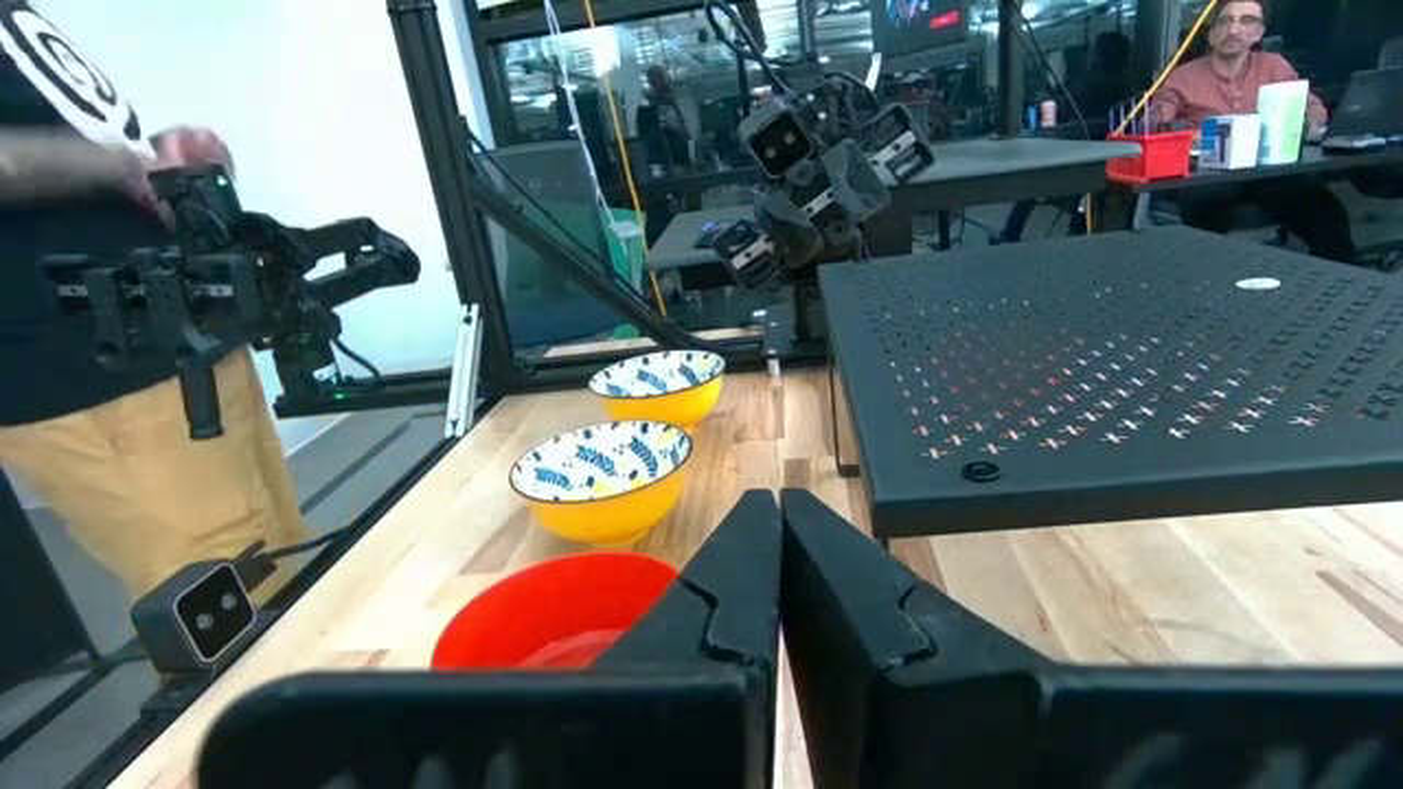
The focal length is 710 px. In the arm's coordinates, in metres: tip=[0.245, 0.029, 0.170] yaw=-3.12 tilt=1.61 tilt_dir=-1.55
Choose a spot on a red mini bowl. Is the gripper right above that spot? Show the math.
Red mini bowl: pixel (549, 616)
Going straight down, the gripper lands at: (810, 706)
Error right in the picture: about -0.125 m
Error up in the picture: about 0.223 m
Picture right, in the arm's axes = (cos(yaw), sin(yaw)) = (cos(-3.12), sin(-3.12)) = (-1.000, -0.022)
Picture up, in the arm's axes = (-sin(yaw), cos(yaw)) = (0.022, -1.000)
Move = error right * picture right + error up * picture up = -0.125 * (-1.000, -0.022) + 0.223 * (0.022, -1.000) = (0.130, -0.220) m
New position = tip + move = (0.245, 0.029) + (0.130, -0.220) = (0.375, -0.191) m
Length of the move = sqrt(0.130^2 + (-0.220)^2) = 0.256 m
Lined up (within 0.02 m)? 0.256 >= 0.02, so no
